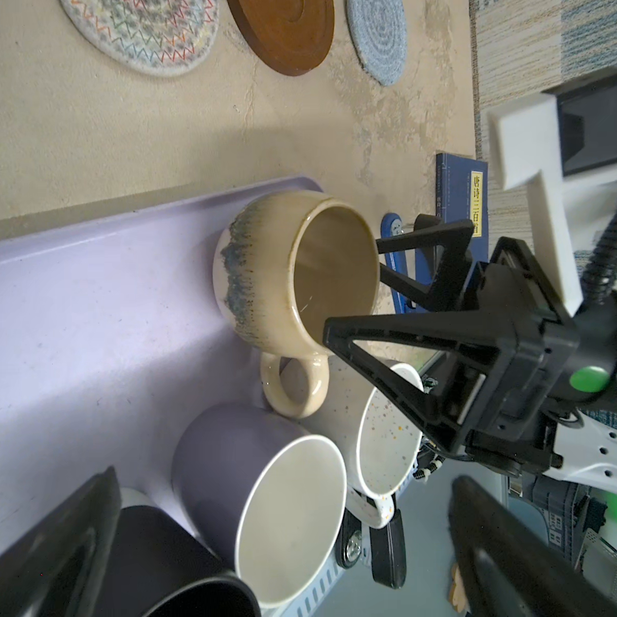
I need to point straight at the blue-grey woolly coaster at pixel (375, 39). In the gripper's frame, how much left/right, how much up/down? right: 0.090 m and up: 0.149 m
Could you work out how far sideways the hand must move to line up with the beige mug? right: 0.007 m
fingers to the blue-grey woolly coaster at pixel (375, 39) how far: 0.394 m
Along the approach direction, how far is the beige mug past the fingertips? 0.109 m
